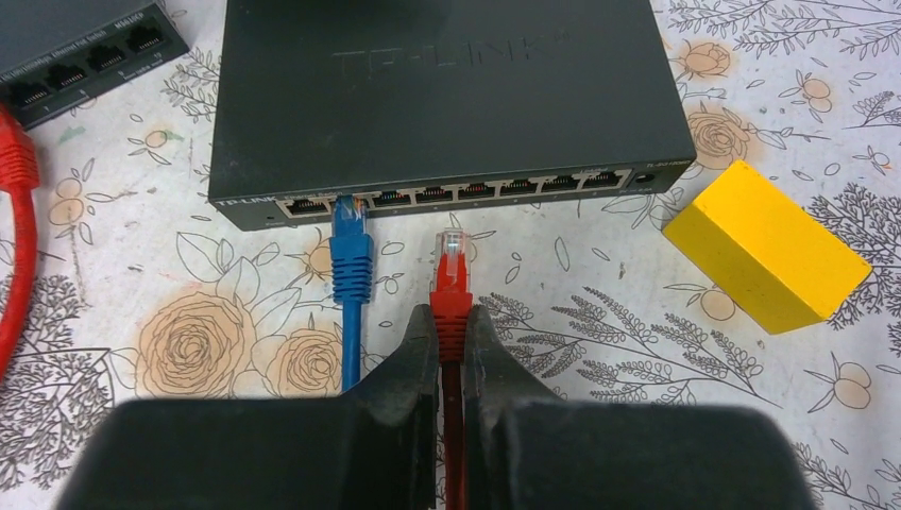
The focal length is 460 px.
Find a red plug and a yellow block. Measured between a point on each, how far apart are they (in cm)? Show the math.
Red plug: pixel (20, 181), depth ≈ 16.2 cm
Yellow block: pixel (761, 249), depth ≈ 13.8 cm
Difference in the image plane ≈ 24.8 cm
Depth difference = 16.2 - 13.8 = 2.4 cm
Straight-line distance = √(difference in the image plane² + depth difference²) = √(24.8² + 2.4²) = 24.9 cm
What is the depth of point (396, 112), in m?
0.153
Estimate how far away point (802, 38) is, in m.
0.194
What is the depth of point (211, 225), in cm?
16.9
